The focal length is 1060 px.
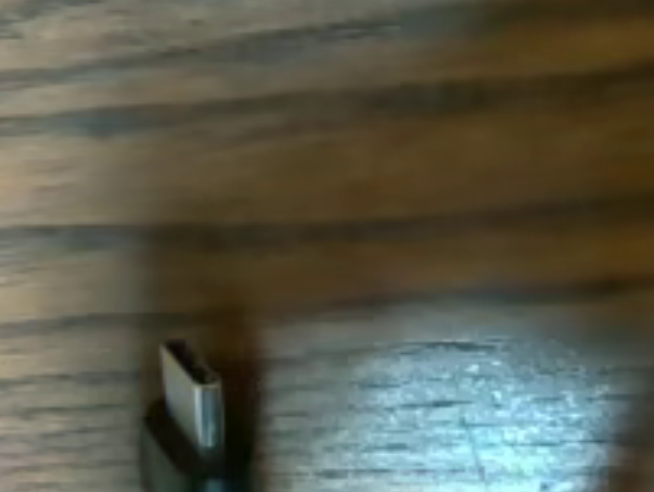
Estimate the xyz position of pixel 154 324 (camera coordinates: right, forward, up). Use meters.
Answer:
(-0.014, 0.090, -0.006)

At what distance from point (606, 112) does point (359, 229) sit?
21 millimetres

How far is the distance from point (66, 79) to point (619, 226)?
1.69 inches

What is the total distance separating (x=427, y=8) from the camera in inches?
2.84

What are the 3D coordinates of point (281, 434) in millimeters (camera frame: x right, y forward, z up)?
(-4, 93, -16)

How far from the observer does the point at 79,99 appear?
0.081 metres

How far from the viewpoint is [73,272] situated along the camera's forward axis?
0.089 meters

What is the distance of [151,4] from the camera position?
0.076m

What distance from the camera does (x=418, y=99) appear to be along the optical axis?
75 millimetres

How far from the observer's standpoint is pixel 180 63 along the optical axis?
7.8 cm

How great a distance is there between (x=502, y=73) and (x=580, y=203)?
0.012 m

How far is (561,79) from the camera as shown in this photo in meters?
0.073

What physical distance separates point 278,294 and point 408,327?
11mm

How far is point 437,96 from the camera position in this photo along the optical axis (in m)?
0.075

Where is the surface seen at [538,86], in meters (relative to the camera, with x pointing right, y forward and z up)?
(0.015, 0.073, 0.011)

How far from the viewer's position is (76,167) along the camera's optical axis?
84 millimetres

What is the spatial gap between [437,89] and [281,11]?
1.2 cm
